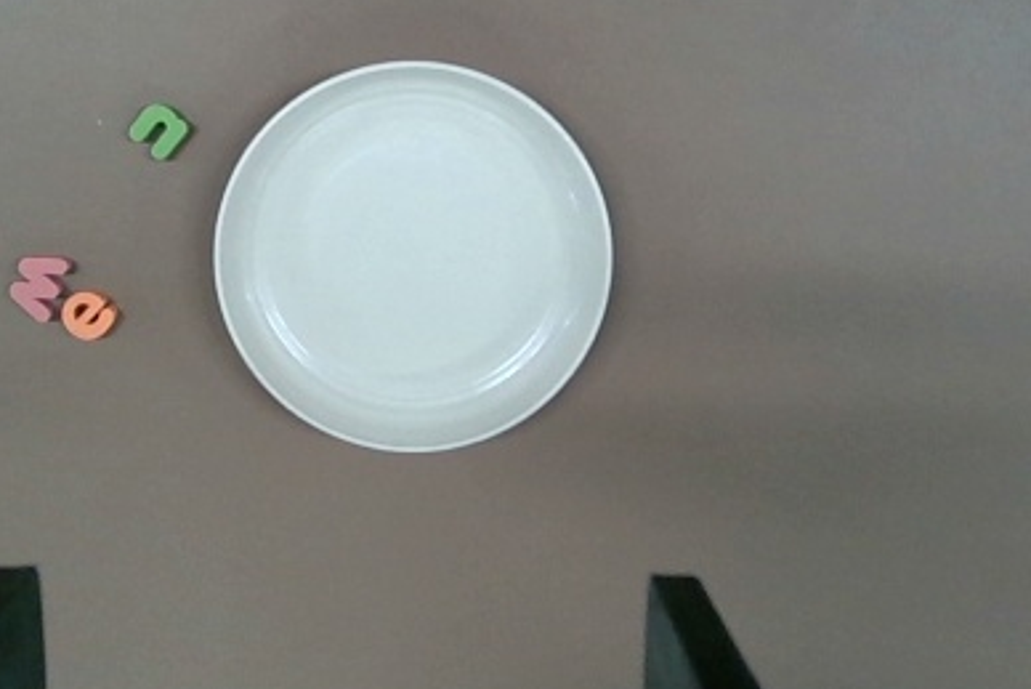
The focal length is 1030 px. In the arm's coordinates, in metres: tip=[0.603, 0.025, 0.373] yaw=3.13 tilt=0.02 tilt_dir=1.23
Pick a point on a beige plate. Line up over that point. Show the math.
Beige plate: pixel (410, 254)
Spot straight below the gripper: (396, 245)
Gap right in the image ≈ 0.007 m
Gap up in the image ≈ -0.005 m
Image right, in the arm's axes = (cos(yaw), sin(yaw)) = (cos(3.13), sin(3.13)) = (-1.000, 0.012)
Image up, in the arm's axes = (-sin(yaw), cos(yaw)) = (-0.012, -1.000)
Move = gap right · image right + gap up · image up = 0.007 · (-1.000, 0.012) + (-0.005) · (-0.012, -1.000) = (-0.007, 0.005) m
Goal = tip + move = (0.603, 0.025) + (-0.007, 0.005) = (0.596, 0.030) m
Length of the move = √((-0.007)² + 0.005²) = 0.009 m
Lined up before moving (within 0.02 m)? 0.009 < 0.02, so yes
